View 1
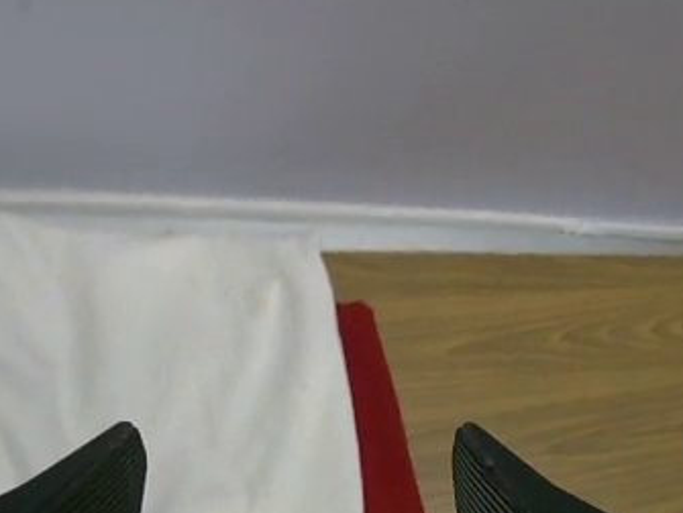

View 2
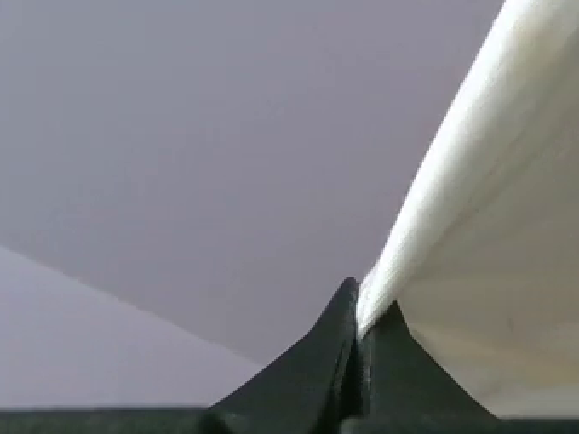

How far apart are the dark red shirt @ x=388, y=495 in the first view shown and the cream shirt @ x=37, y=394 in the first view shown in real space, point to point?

I get 17.0 centimeters.

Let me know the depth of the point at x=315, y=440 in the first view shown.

35.7 centimeters or so.

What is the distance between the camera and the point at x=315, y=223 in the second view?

Close to 69.9 centimeters.

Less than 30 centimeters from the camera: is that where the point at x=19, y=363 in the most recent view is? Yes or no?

No.

